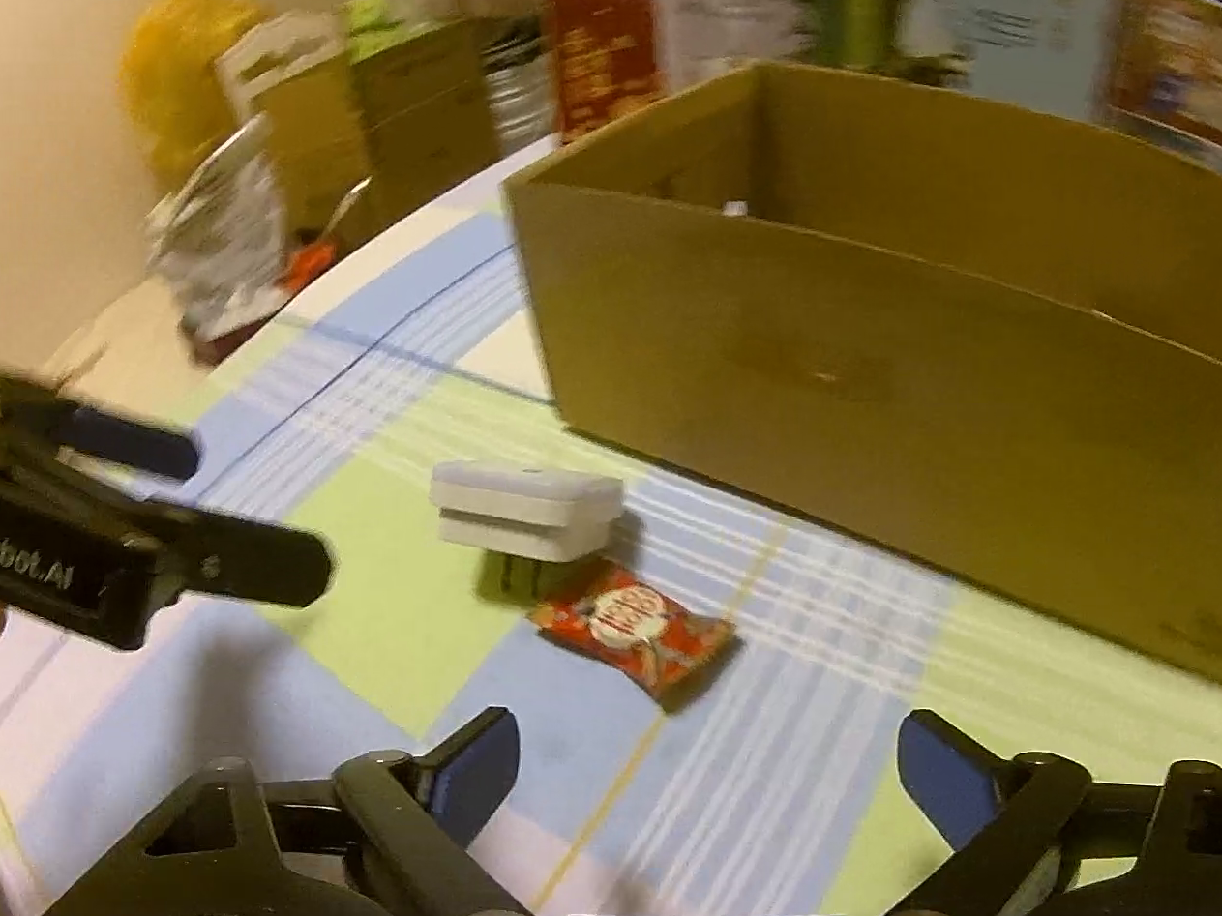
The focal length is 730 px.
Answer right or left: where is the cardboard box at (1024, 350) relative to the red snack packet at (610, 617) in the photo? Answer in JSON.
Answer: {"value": "right"}
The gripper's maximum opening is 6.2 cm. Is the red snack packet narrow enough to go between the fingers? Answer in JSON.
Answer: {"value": true}
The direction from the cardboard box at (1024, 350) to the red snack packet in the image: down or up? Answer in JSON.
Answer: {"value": "down"}
